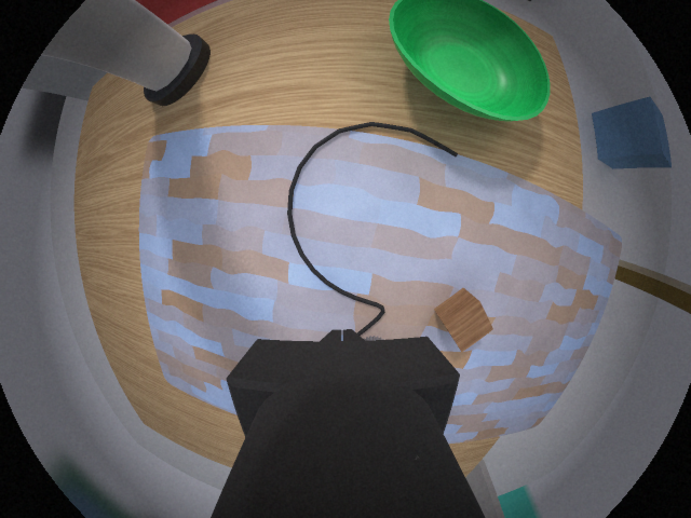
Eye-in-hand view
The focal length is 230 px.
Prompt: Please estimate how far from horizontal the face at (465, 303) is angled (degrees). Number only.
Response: 89

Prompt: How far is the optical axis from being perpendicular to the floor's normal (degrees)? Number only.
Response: 77

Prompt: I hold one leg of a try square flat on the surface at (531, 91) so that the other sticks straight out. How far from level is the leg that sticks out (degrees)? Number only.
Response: 27

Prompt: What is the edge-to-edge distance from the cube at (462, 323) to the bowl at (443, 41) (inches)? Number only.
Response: 5.1

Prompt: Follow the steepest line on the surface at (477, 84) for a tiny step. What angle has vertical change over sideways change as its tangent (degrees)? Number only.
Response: 0

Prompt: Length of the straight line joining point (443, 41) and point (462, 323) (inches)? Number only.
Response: 9.7

